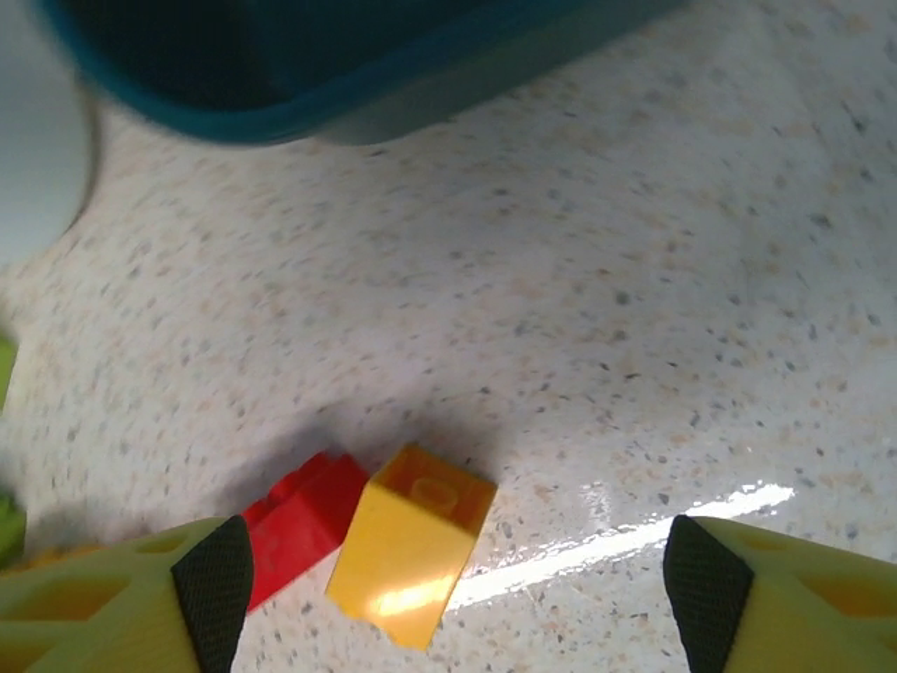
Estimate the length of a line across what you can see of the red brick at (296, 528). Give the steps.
Real size ≈ 2.5 cm
Edge pixels: (269, 491), (320, 560)
Apparent size = √((320 - 269)² + (560 - 491)²) = 86 px
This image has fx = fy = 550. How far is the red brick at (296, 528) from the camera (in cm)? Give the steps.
Depth = focal length · real size / apparent size = 550 · 2.5 / 86 = 16.0 cm
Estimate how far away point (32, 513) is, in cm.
21.6
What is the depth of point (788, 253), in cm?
13.6
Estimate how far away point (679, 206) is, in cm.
14.1
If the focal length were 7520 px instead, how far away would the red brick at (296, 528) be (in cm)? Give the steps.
Depth = focal length · real size / apparent size = 7520 · 2.5 / 86 = 218.6 cm
